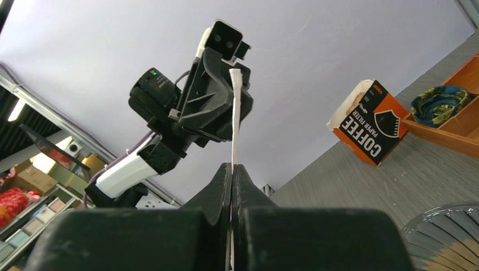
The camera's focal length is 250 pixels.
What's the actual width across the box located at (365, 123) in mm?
142mm.

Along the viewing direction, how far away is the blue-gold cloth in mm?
454mm.

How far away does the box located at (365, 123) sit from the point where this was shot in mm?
506mm.

